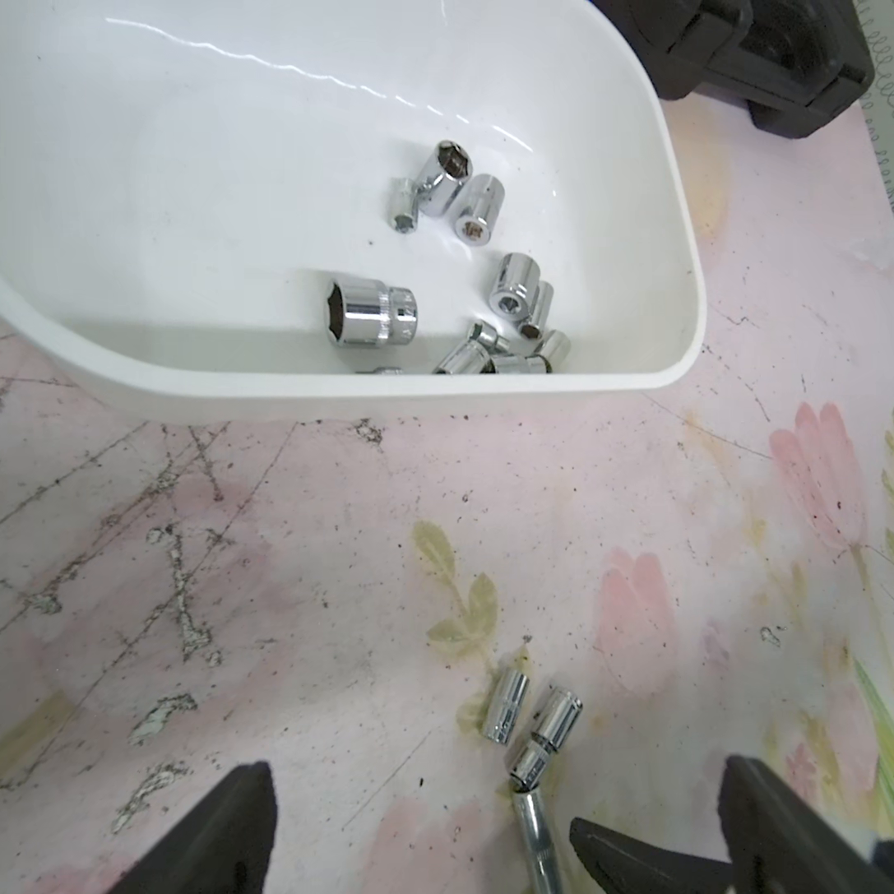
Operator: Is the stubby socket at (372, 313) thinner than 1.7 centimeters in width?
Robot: no
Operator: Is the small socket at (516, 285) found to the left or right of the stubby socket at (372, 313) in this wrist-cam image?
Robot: right
